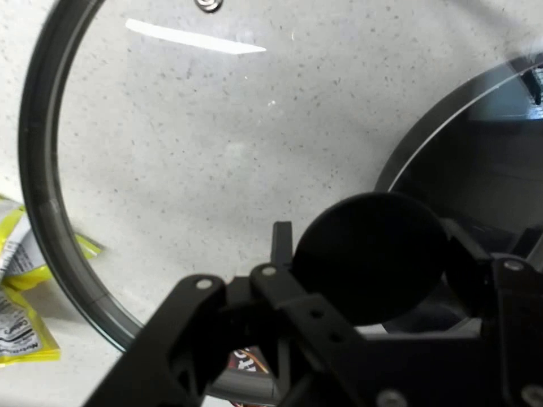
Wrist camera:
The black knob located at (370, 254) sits 147 millimetres from the camera.
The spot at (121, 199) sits 334 millimetres from the camera.
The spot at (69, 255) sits 202 millimetres from the camera.
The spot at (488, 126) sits 234 millimetres from the camera.
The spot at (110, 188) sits 329 millimetres from the camera.
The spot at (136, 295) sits 386 millimetres from the camera.
